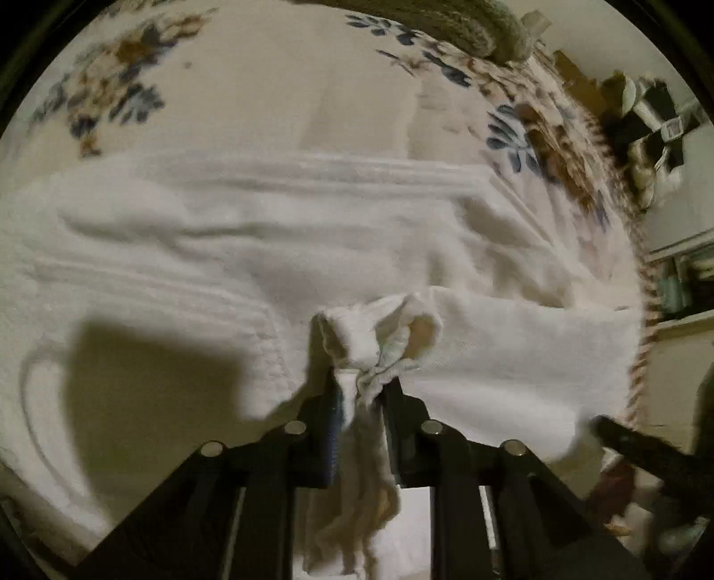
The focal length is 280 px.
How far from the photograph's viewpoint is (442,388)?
127 millimetres

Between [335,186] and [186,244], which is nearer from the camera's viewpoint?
[186,244]

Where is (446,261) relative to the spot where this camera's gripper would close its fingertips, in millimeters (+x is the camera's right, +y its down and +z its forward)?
(48, -59, 17)

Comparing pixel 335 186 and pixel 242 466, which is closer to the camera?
pixel 242 466

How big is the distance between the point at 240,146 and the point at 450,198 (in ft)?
0.419

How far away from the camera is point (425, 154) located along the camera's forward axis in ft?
0.521

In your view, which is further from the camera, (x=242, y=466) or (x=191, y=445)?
(x=191, y=445)

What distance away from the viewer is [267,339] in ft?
0.389

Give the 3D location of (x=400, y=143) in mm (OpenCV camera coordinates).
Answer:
(26, -104, 154)

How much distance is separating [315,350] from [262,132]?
0.126 metres

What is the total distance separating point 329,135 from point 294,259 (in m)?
0.083

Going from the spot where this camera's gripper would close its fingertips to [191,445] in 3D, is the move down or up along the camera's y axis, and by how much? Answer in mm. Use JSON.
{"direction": "down", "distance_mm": 30}

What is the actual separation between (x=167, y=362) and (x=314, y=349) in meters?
0.070

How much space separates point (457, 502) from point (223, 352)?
0.107m

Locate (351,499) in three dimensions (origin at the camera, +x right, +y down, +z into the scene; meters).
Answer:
(-0.004, 0.086, 0.098)

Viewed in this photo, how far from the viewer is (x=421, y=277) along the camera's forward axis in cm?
14.4

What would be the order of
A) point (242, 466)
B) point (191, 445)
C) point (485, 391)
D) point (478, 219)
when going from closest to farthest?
point (242, 466) < point (191, 445) < point (485, 391) < point (478, 219)

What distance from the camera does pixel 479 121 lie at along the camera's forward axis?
188 mm

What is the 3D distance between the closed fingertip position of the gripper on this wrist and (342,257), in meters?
0.058

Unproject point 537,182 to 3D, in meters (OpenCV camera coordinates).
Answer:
(0.160, -0.111, 0.193)

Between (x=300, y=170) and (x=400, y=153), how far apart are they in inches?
2.55

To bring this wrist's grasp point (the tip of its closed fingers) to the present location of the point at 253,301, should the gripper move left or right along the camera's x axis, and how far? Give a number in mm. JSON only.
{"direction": "left", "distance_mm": 49}

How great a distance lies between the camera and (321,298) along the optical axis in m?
0.127

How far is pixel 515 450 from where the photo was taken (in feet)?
0.219

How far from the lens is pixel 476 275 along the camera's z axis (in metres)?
0.154

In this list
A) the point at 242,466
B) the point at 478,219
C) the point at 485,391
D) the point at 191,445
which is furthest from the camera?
the point at 478,219

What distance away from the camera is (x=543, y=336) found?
133 millimetres
